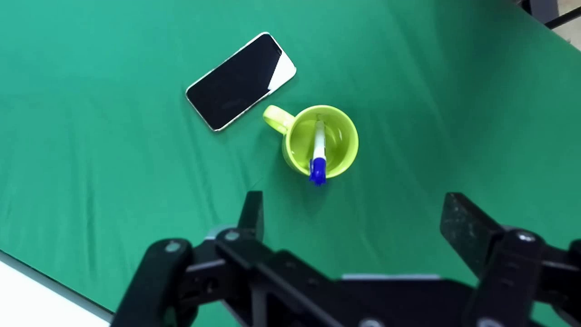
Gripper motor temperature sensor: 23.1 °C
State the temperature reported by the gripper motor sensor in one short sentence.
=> The gripper motor temperature is 23.1 °C.
Find the depth of the marker at (319, 147). Report lengths in cm. Number only.
=> 40.5
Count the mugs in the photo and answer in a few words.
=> One mug.
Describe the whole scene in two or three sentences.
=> A yellow-green mug with a white and blue marker in it sits on a green cloth surface, next to a phone with a dark screen. The black fingers of a gripper reach in from the bottom of the view.
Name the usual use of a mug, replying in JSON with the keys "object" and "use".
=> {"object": "mug", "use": "holding drinks"}
Find the depth of the dark phone at (238, 81). Report lengths in cm. Number only.
=> 46.6
How far from the camera would you say the mug at (349, 145) is in cm? Number only.
=> 40.9
